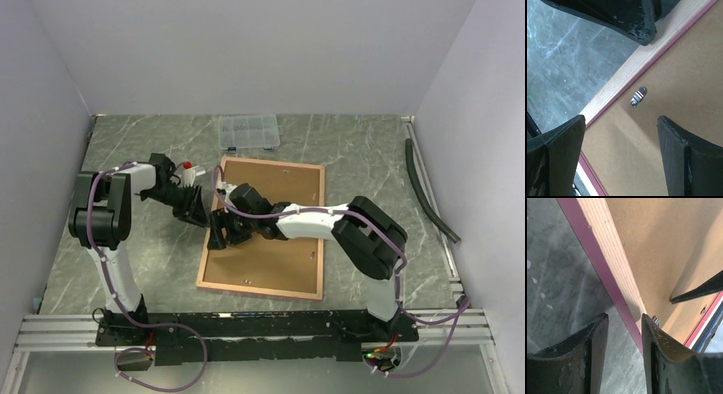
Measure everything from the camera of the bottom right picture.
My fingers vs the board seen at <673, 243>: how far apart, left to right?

right by 44 mm

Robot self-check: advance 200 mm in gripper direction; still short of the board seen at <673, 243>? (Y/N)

N

